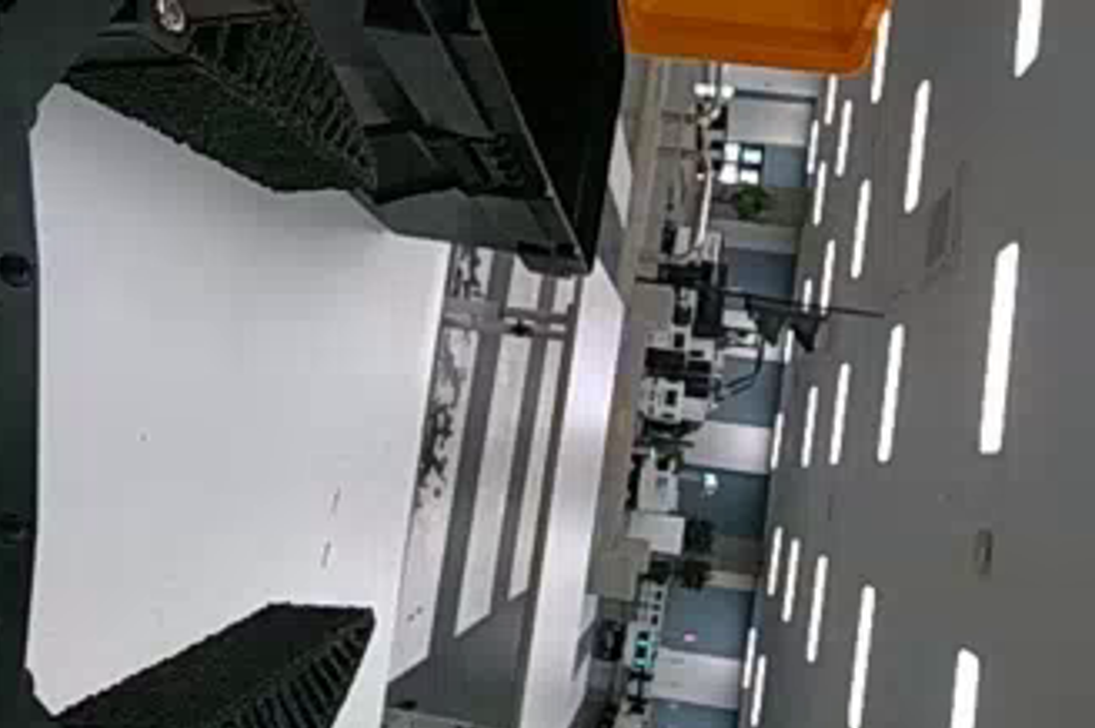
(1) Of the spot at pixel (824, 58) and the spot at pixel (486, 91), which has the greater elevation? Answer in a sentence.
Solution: Of the spot at pixel (824, 58) and the spot at pixel (486, 91), the spot at pixel (824, 58) is higher.
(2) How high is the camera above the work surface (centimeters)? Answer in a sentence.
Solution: The camera is 24.5 cm above the work surface.
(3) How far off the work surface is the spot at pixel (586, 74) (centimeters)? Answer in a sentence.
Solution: The spot at pixel (586, 74) is 12.2 cm above the work surface.
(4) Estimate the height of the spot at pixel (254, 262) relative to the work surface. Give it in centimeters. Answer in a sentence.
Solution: The spot at pixel (254, 262) is 0.0 cm above the work surface.
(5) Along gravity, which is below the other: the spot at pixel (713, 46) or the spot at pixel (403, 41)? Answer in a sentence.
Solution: Of the spot at pixel (713, 46) and the spot at pixel (403, 41), the spot at pixel (403, 41) is lower.
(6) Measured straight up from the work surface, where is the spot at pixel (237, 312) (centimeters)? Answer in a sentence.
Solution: The spot at pixel (237, 312) is 0.0 cm above the work surface.
